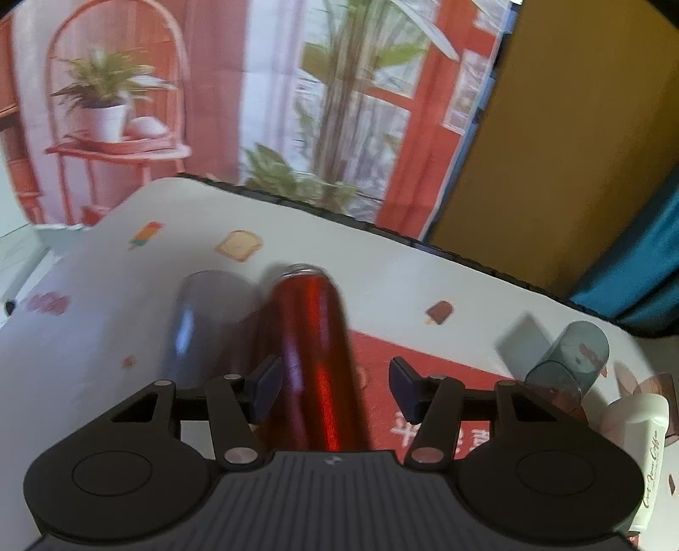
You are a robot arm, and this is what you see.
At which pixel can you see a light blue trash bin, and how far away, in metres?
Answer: I'd need a view that shows the light blue trash bin, and this one doesn't.
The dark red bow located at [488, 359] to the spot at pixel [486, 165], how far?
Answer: I can't see the dark red bow here.
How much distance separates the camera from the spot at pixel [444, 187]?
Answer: 0.515 metres
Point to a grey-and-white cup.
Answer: [203, 321]
